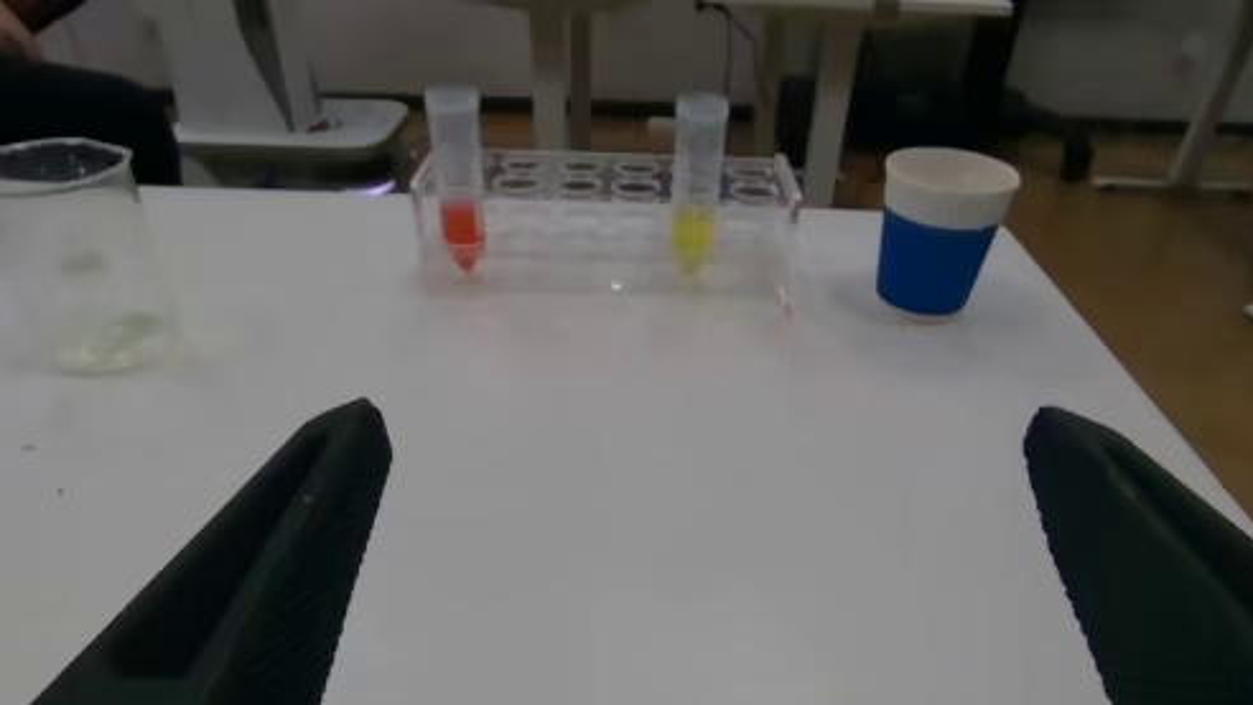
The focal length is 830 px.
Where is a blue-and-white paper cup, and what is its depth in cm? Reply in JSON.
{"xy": [948, 187], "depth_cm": 51.3}
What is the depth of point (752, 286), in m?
0.554
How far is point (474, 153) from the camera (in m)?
0.497
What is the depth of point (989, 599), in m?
0.351
